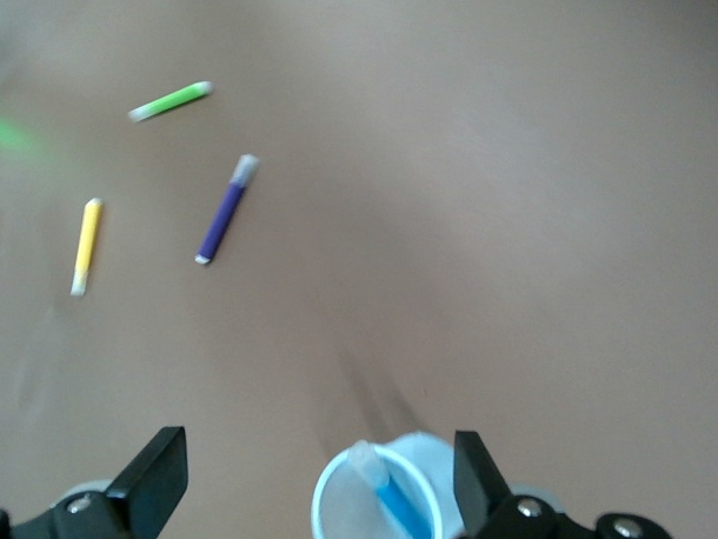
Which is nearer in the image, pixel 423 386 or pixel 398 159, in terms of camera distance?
pixel 423 386

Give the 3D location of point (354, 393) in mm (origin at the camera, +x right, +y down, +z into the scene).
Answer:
(-4, 111, 404)

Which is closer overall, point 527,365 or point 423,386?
point 527,365

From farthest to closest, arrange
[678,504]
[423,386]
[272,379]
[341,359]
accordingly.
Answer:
[272,379]
[341,359]
[423,386]
[678,504]

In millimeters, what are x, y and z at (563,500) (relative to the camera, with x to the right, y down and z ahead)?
(143, 163, 317)

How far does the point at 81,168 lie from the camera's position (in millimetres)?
676

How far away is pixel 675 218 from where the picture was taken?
0.320m

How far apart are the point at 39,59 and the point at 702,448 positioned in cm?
106.2

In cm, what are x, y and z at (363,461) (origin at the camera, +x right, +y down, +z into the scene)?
(0.2, 12.2, 28.6)

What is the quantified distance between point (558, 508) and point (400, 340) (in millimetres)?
168

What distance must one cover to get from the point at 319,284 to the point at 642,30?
0.338 m

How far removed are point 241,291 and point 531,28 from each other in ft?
1.218

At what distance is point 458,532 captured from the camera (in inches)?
11.94

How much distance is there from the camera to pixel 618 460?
30.7 centimetres

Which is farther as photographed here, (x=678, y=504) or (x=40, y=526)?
(x=678, y=504)

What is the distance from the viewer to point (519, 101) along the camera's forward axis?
0.387m

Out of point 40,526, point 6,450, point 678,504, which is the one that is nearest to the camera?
point 40,526

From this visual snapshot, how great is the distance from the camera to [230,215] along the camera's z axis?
51.0 cm

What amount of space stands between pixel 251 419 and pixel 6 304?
0.522m

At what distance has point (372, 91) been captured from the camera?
45.8 centimetres

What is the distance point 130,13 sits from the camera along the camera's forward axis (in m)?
0.695

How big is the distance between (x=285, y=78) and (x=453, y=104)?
0.686ft

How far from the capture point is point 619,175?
0.341m
